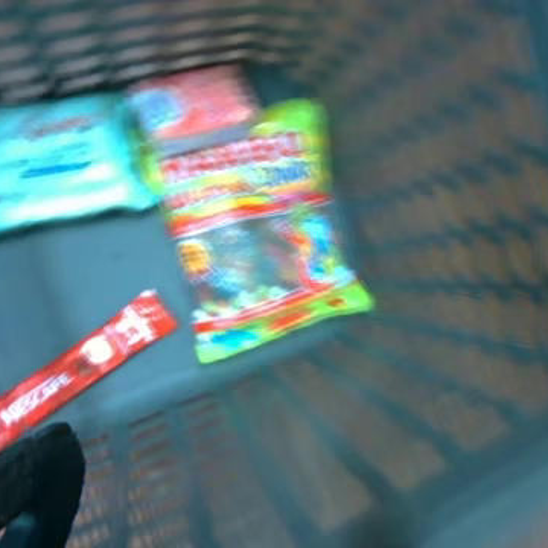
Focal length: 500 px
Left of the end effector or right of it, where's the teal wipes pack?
left

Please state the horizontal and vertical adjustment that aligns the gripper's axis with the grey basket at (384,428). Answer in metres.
0.02 m right, then 0.10 m down

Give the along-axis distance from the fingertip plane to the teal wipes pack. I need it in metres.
0.25 m

